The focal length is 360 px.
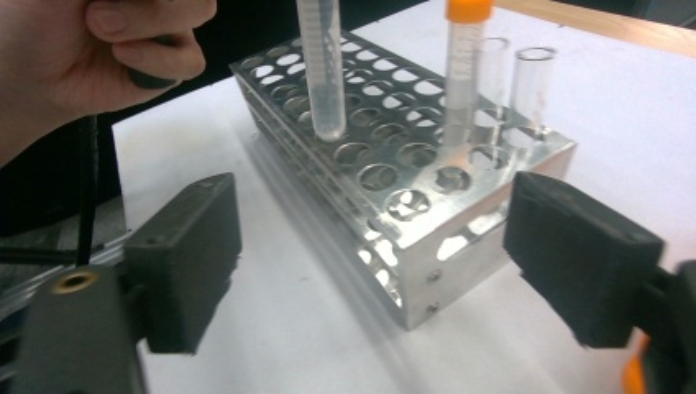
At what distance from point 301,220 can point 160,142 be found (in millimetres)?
211

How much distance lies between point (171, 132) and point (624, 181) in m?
0.406

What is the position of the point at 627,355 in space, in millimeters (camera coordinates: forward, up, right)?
(164, -74, 130)

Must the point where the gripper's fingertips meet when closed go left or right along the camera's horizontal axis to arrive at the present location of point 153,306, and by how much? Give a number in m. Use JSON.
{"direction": "left", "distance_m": 0.046}

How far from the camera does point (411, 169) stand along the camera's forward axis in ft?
0.556

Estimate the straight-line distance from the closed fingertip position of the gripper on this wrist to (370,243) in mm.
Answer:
67

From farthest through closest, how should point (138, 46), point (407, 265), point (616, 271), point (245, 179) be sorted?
1. point (245, 179)
2. point (138, 46)
3. point (407, 265)
4. point (616, 271)

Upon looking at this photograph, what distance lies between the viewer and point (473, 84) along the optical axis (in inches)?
6.83

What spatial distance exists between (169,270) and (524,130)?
0.166m

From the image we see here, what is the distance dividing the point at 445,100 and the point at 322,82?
0.073 metres

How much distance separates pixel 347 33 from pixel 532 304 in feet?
0.802

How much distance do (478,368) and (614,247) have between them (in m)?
0.129

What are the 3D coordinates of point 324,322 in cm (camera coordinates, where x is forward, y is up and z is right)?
(20.2, -7.1, -1.3)

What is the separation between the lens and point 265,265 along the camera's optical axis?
23.8cm

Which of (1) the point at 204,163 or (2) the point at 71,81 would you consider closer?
(2) the point at 71,81

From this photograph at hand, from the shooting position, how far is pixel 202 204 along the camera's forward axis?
78 millimetres

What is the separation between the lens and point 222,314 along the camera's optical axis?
21.7 centimetres

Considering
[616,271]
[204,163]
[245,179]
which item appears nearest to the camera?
[616,271]

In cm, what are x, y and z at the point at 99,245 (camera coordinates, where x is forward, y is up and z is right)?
(119.7, -16.5, -83.8)

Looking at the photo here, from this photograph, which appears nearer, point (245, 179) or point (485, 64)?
point (485, 64)

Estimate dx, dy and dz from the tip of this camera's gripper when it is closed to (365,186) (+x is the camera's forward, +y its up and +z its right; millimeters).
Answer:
(56, 11, 0)

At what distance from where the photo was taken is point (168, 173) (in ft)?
1.087

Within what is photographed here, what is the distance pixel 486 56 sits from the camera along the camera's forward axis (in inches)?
6.31

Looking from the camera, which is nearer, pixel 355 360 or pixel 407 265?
pixel 407 265

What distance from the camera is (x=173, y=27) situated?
0.570 feet

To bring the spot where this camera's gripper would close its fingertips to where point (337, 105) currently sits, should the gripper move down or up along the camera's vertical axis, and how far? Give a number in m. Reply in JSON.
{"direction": "up", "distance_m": 0.053}

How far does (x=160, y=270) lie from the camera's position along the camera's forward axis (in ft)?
0.213
